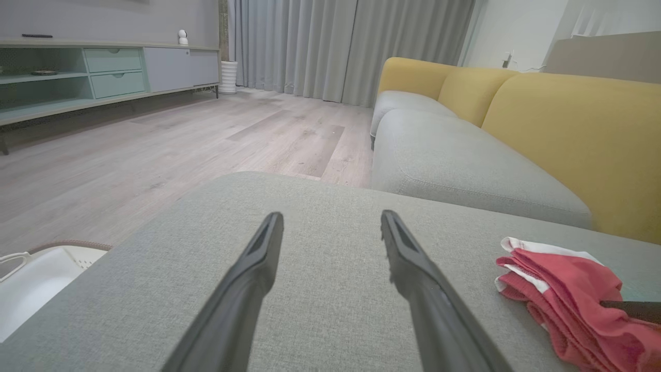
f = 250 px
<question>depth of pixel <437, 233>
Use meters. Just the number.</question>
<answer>0.37</answer>
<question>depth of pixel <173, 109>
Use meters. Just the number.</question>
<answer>2.22</answer>
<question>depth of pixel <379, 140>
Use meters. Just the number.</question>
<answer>1.27</answer>
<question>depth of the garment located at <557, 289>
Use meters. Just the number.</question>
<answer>0.22</answer>
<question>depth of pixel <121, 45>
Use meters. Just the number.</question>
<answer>1.59</answer>
